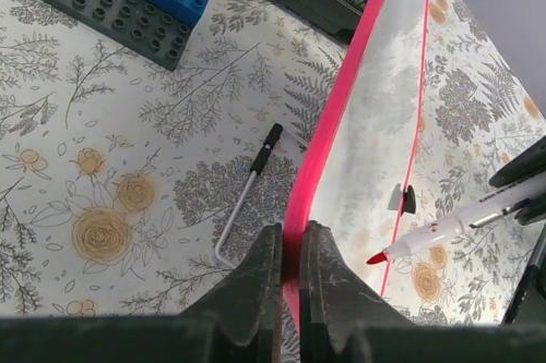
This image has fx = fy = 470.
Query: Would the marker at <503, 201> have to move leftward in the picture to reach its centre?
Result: Yes
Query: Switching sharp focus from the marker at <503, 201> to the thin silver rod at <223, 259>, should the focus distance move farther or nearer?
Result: Farther
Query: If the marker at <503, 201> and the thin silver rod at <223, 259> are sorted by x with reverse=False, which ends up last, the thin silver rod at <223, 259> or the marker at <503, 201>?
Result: The marker
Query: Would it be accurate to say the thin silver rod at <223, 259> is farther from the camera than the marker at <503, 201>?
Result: Yes
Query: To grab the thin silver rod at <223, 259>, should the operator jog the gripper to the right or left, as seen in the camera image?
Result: Left
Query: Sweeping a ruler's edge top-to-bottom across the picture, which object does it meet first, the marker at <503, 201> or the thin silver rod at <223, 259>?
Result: The marker
